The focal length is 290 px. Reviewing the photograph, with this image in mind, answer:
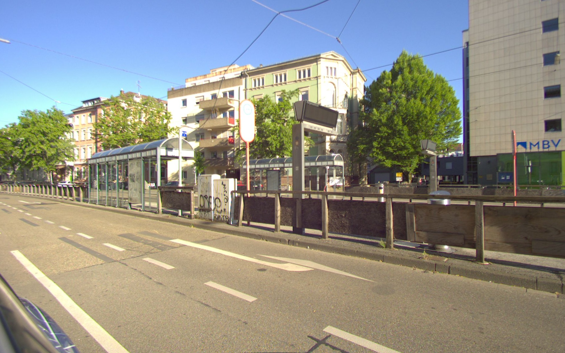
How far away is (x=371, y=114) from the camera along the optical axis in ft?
100

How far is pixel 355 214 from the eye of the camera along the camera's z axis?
238 inches

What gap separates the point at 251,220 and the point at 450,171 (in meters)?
67.9

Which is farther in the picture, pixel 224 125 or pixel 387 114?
pixel 224 125

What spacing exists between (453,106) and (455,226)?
1241 inches

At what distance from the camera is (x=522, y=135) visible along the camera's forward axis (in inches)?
1210

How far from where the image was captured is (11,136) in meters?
61.7

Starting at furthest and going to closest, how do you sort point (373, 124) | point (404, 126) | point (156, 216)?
point (373, 124), point (404, 126), point (156, 216)

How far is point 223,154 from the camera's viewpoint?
42.9 metres

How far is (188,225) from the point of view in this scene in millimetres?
9103

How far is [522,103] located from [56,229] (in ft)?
131

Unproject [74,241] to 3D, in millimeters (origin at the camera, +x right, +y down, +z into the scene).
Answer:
(-4970, 1567, 7160)

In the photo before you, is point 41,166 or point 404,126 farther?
point 41,166

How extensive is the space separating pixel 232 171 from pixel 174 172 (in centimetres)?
937

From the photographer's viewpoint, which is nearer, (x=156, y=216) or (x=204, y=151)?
(x=156, y=216)

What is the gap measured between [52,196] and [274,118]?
20.8 metres

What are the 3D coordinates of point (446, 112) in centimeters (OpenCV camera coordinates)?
(1844, -671, 3213)

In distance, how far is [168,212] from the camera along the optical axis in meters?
12.2

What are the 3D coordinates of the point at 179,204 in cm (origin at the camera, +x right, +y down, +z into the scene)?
(-350, 100, 1041)

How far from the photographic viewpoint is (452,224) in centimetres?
485

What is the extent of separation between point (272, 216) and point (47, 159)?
6467cm

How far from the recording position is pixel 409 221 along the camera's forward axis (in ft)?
17.6

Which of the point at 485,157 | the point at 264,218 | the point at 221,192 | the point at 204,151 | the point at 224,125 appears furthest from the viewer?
the point at 204,151
